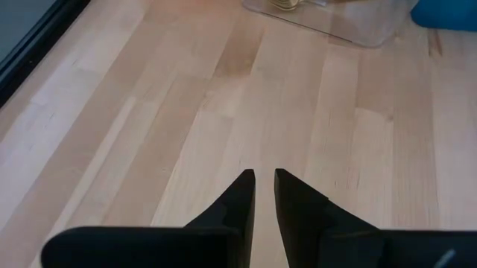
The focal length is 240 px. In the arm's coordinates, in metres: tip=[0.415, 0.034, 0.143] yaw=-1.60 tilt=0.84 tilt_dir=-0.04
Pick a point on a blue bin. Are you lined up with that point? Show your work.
Blue bin: pixel (444, 14)
Going straight down, the gripper lands at: (250, 225)
Offset right in the picture ≈ 0.272 m
Offset up in the picture ≈ 0.269 m
Picture right, in the arm's axes = (cos(yaw), sin(yaw)) = (cos(-1.60), sin(-1.60)) = (-0.029, -1.000)
Picture up, in the arm's axes = (-sin(yaw), cos(yaw)) = (1.000, -0.029)
Move = offset right × picture right + offset up × picture up = 0.272 × (-0.029, -1.000) + 0.269 × (1.000, -0.029) = (0.261, -0.280) m
Target = tip + move = (0.415, 0.034) + (0.261, -0.280) = (0.676, -0.246) m
Distance to move = √(0.261² + (-0.280)²) = 0.383 m
Lined up (within 0.02 m)? 0.383 ≥ 0.02, so no
